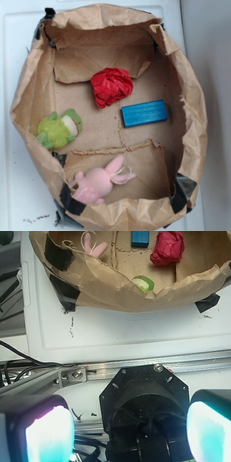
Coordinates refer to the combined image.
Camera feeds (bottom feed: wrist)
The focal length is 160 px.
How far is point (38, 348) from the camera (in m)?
0.278
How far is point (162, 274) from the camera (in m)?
0.282
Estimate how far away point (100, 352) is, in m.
0.277
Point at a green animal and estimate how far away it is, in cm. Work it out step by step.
Pixel: (144, 283)
Opposite edges: (136, 276), (152, 290)
Span in pixels = √((152 - 136)² + (290 - 276)²) = 21 px
Actual span ≈ 3.5 cm
Depth = focal length · actual span / span in pixels = 160 · 3.5 / 21 = 26.7 cm
